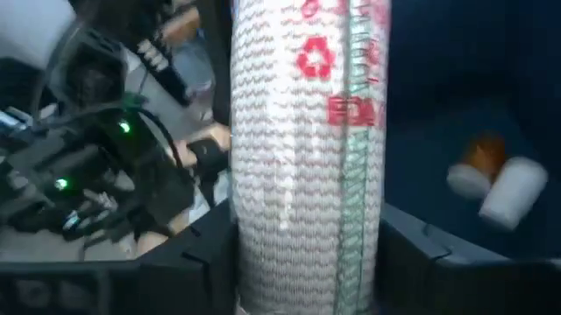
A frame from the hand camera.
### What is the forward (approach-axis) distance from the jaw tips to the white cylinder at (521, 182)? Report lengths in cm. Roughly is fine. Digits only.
19

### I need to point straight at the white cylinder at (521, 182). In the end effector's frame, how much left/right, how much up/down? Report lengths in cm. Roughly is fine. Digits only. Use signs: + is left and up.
-26, -8

